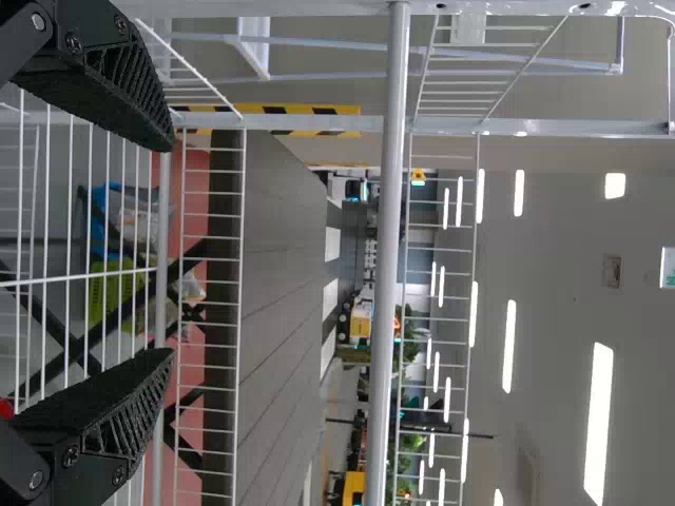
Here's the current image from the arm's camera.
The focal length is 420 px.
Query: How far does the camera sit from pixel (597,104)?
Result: ~136.8 centimetres
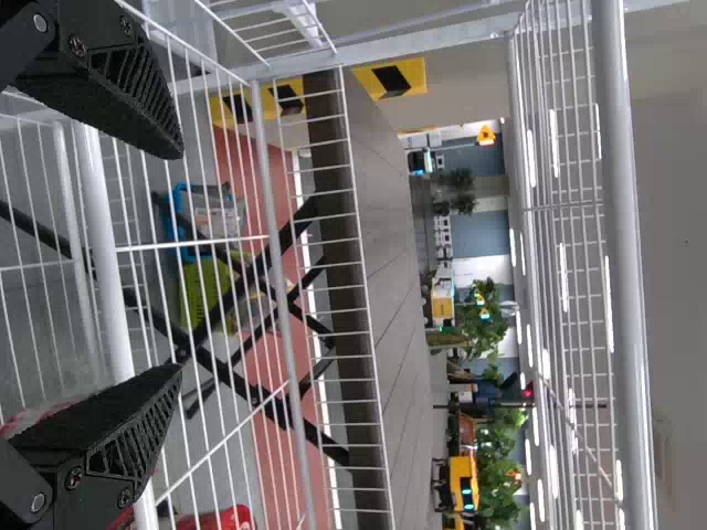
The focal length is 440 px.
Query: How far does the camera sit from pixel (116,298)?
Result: ~26.9 centimetres
